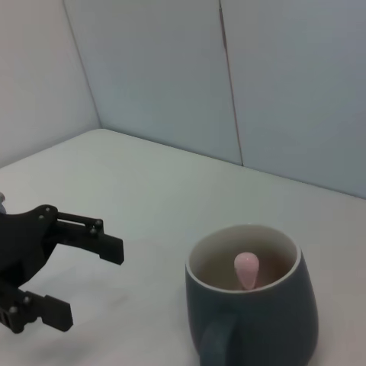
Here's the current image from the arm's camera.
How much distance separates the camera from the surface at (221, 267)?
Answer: Close to 0.366 m.
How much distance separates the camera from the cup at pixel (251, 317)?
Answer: Close to 0.305 m.
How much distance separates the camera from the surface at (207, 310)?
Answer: Close to 0.317 m.
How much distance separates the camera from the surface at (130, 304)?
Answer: Close to 0.434 m.
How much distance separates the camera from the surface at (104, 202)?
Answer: Close to 0.633 m.
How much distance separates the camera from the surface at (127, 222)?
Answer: Close to 0.572 m.
